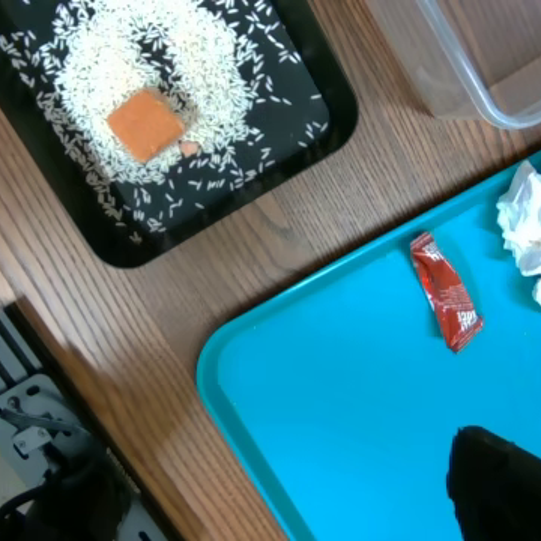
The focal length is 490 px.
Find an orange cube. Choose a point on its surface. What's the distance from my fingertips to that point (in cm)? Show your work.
Where the fingertips would meet: at (214, 444), depth ≈ 9.5 cm
Orange cube: at (146, 125), depth ≈ 30.5 cm
Forward = object depth - fingertip depth = 30.5 - 9.5 = 21.0 cm
Right of the fingertips ≈ -4.5 cm
Down from the fingertips ≈ -12.5 cm
Straight-line distance = sqrt(forward^2 + right^2 + down^2) = sqrt(21.0^2 + (-4.5)^2 + (-12.5)^2) = 24.8 cm
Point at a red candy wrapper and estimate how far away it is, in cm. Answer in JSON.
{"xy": [460, 322], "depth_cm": 33.2}
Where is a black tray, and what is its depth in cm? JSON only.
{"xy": [9, 21], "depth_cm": 32.0}
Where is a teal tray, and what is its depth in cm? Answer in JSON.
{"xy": [340, 391], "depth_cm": 36.6}
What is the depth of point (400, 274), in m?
0.344
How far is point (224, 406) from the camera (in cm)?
36.8
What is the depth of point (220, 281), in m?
0.356
